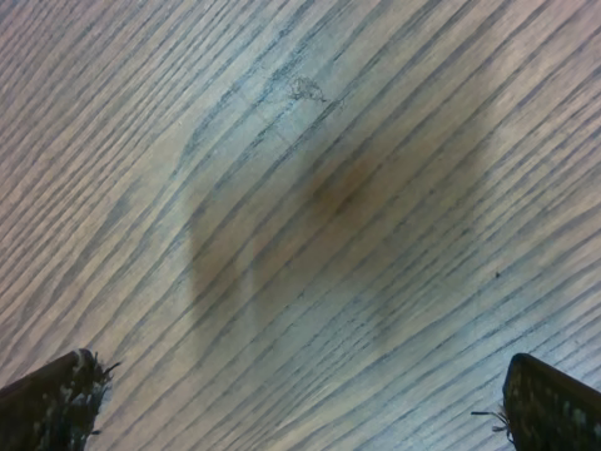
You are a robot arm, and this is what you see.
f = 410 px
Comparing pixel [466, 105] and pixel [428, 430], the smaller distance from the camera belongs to pixel [466, 105].
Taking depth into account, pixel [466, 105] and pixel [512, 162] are 2.8 centimeters apart.
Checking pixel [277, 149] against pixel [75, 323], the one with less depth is pixel [277, 149].
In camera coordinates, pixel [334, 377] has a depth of 17.6 centimeters.
